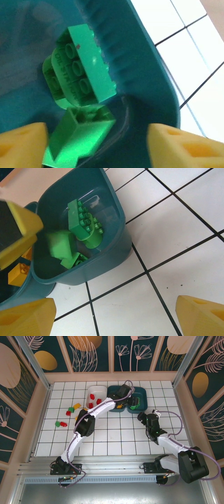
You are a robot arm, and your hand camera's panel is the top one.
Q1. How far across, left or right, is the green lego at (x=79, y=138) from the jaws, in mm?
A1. Around 12 millimeters left.

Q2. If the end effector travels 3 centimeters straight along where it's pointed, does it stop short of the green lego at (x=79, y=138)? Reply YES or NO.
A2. NO.

